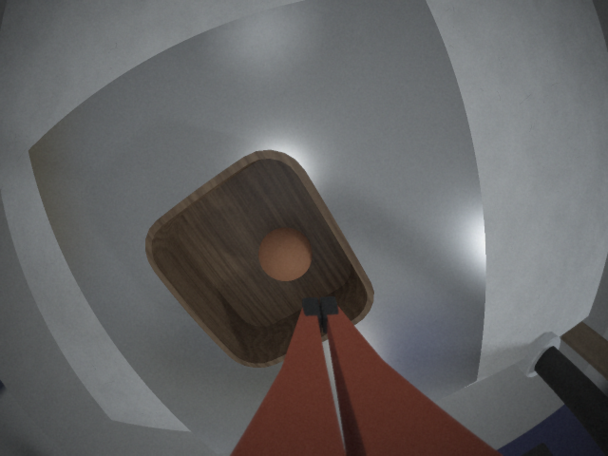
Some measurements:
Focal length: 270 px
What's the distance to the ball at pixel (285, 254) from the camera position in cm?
17.7
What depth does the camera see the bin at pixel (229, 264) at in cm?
21.8
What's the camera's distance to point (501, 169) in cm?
21.4
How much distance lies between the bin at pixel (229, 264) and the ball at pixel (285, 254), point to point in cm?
6.6
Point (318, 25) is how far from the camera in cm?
17.1
